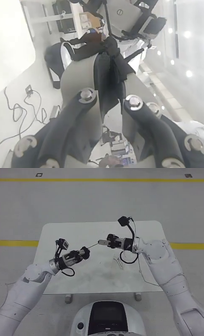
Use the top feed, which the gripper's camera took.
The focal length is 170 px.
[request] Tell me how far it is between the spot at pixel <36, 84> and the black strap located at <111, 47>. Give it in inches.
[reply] About 87.1 inches.
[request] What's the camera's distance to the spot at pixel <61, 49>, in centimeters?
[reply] About 244.1 centimeters.
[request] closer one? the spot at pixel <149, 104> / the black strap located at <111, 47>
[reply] The spot at pixel <149, 104>.
